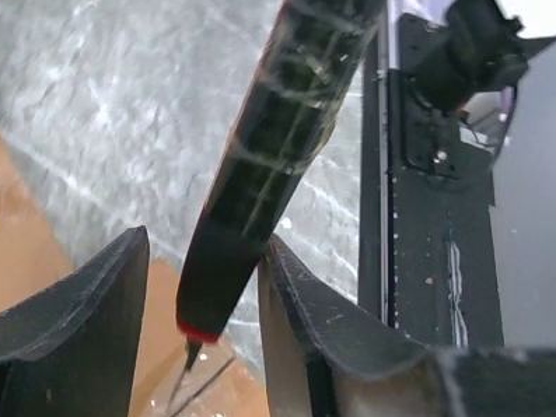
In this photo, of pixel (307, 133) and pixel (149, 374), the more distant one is pixel (149, 374).
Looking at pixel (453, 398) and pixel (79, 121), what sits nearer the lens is pixel (453, 398).
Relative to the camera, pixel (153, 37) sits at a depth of 48.9 cm.
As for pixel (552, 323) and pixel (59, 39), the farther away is pixel (552, 323).
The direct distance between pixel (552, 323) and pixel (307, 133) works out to 53.9 cm.
